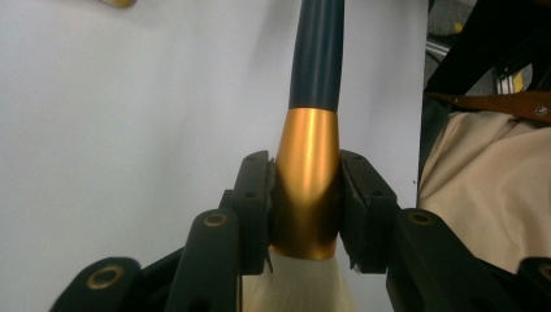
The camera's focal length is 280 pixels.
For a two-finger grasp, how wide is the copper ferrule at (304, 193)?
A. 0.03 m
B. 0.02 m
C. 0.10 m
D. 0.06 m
B
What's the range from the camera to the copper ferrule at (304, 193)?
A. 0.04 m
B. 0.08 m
B
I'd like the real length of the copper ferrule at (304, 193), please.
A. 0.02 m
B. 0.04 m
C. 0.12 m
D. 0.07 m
B
